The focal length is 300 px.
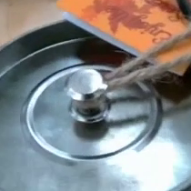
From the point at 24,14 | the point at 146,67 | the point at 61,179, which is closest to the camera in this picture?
the point at 61,179

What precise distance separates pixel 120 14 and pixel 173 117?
4.0 cm

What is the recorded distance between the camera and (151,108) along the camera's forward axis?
0.299ft

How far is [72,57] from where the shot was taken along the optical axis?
0.109 meters

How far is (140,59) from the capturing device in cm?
9.5

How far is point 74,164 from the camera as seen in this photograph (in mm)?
80

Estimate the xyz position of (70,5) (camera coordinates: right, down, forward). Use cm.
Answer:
(-0.9, -3.3, 10.7)

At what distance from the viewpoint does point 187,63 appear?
0.094 m

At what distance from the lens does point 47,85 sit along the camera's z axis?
10.1cm

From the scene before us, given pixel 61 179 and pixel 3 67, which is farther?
pixel 3 67

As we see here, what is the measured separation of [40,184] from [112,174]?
0.062 feet

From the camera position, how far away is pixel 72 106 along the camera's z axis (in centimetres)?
9.1

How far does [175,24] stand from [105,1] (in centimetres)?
2.6

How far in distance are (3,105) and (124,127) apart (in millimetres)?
40

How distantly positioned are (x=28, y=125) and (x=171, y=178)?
0.043 metres

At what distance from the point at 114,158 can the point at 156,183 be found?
0.50 inches

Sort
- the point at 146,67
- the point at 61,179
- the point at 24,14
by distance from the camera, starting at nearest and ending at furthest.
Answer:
the point at 61,179 < the point at 146,67 < the point at 24,14

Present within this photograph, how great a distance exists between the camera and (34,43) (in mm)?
110

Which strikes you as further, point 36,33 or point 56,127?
point 36,33

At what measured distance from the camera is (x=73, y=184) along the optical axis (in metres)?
0.075

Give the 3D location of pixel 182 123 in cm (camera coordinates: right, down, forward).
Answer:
(2.5, 0.8, 8.8)

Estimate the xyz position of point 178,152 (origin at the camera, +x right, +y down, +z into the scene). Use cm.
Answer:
(2.2, 1.5, 8.1)

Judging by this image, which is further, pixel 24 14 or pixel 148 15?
pixel 24 14
